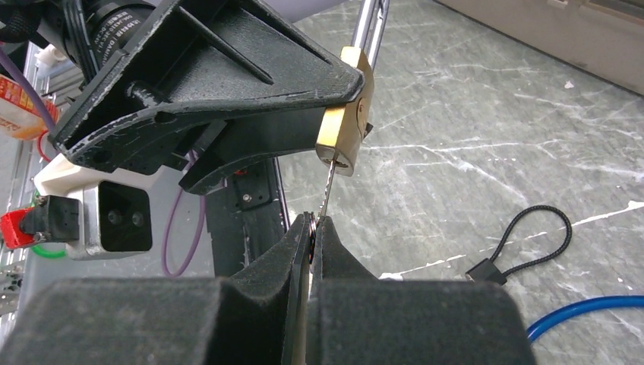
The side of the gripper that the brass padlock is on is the right.
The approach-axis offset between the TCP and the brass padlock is 2.2 cm.
